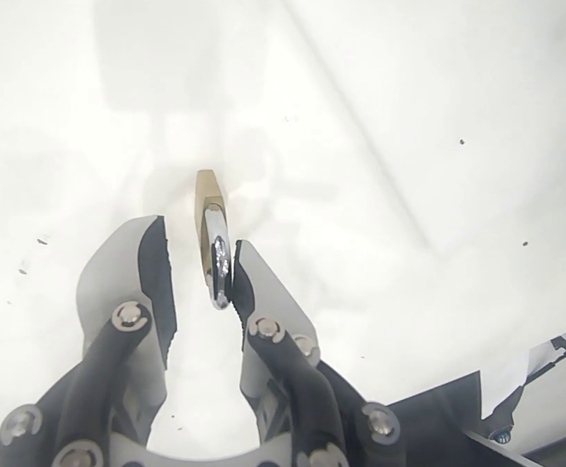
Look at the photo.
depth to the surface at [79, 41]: 11.8 centimetres
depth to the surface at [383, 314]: 23.3 centimetres
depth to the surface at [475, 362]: 28.9 centimetres
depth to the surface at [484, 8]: 15.3 centimetres
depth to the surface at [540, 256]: 24.1 centimetres
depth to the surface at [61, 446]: 5.4 centimetres
